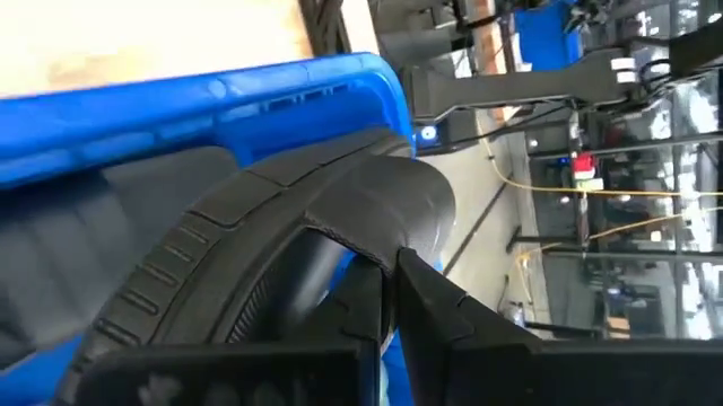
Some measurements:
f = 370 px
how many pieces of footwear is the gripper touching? the gripper is touching one.
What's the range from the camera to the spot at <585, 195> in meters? Somewhere near 3.87 m.
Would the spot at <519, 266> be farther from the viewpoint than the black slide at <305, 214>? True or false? true
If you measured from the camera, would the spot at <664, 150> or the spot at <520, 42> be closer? The spot at <520, 42> is the nearer one.
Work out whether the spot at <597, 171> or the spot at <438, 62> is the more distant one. The spot at <597, 171>.
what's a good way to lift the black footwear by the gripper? pinch the wide strap firmly between the fingers and lift it slowly so it clears the rim of the bin.
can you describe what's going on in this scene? a dark gripper is at the strap of a black open shoe with a ridged sole, in or over a blue plastic bin. there's a light wooden-looking surface next to the bin. the blurry background looks like an indoor workspace with dark robot-like equipment, yellow cables and big glass panels.
